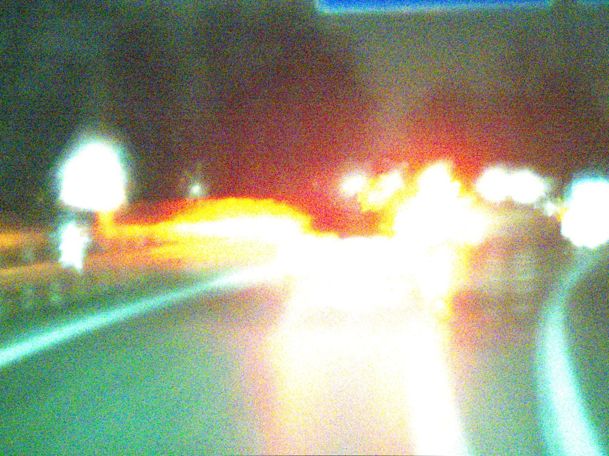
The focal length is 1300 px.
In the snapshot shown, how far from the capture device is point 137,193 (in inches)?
984

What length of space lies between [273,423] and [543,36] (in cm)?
1698

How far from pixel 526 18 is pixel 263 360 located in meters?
13.5

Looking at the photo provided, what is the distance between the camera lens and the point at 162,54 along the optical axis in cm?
3077

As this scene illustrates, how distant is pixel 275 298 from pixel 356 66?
34.0ft

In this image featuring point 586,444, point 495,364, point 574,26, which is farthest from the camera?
point 574,26

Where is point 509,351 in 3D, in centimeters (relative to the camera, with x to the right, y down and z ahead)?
(221, 132, 1404)

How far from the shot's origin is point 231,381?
11309 millimetres

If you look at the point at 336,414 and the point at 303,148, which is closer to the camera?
the point at 336,414

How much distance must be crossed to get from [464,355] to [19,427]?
606 centimetres

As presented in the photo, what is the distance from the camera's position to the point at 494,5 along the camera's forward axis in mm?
24466

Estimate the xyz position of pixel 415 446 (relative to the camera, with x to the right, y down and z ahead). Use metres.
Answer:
(0.72, 1.40, 8.39)

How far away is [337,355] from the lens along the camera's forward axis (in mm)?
13311

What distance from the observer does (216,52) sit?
25012 millimetres

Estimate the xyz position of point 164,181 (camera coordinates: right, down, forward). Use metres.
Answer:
(-2.69, -0.88, 25.06)

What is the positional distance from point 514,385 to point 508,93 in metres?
14.2

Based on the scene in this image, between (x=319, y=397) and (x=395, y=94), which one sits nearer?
(x=319, y=397)

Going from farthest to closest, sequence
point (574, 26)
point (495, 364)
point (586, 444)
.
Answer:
1. point (574, 26)
2. point (495, 364)
3. point (586, 444)

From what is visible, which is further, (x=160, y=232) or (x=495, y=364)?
(x=160, y=232)

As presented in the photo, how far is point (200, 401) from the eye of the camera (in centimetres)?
1015

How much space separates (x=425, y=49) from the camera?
24698 millimetres

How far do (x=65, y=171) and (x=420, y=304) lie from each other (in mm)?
11478

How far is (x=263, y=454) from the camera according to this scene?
8150 mm
